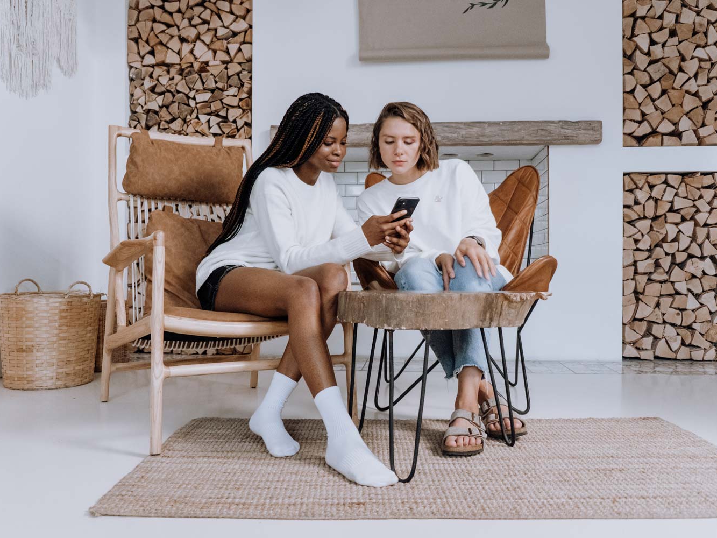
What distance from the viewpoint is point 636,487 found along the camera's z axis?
119 cm

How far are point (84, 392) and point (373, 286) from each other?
132 cm

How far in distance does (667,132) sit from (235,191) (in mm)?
2340

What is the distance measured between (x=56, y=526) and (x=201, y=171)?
53.6 inches

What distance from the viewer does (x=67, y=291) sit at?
2.46m

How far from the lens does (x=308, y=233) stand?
1.67 m

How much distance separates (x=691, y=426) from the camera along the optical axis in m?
1.73

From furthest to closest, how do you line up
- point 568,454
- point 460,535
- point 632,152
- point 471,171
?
point 632,152 → point 471,171 → point 568,454 → point 460,535

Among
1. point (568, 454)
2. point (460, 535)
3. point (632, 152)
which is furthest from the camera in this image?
point (632, 152)

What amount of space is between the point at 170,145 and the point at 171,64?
1.41 meters

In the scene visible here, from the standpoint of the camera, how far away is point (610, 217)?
3034mm

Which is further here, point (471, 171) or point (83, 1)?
point (83, 1)

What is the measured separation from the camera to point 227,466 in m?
1.32

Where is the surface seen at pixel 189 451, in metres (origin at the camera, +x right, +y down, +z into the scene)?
(-0.43, 0.46, 1.43)

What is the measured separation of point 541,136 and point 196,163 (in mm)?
1792

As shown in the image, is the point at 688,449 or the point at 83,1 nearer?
the point at 688,449

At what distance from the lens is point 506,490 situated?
3.87 feet

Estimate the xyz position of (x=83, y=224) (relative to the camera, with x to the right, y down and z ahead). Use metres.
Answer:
(-1.50, -0.24, 3.09)

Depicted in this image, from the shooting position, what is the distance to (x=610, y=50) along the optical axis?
3.04 meters

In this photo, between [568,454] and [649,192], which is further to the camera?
[649,192]

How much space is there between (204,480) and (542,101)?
2609 mm

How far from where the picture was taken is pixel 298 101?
166 centimetres

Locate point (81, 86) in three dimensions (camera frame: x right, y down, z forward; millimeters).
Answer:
(-1495, -985, 3057)
